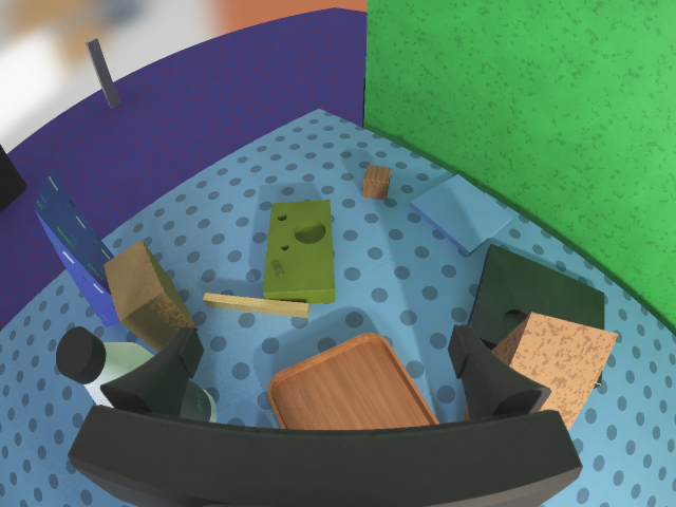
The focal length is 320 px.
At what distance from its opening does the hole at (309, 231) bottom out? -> 1.1 cm
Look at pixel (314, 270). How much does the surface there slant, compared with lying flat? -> 0 degrees
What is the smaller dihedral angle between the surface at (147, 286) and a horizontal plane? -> 0 degrees
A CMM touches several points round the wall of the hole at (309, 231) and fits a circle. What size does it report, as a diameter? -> 3.6 cm
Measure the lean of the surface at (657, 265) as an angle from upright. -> 0 degrees
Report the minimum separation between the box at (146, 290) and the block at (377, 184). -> 26.3 cm
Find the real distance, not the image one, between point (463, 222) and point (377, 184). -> 12.0 cm
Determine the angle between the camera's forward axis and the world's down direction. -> 37 degrees
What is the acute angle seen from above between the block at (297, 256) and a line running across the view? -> 87 degrees
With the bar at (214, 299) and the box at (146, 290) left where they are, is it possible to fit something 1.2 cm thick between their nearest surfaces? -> Yes
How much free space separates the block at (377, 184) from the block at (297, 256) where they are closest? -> 5.3 cm
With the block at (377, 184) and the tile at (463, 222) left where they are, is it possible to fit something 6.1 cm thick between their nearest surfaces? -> No
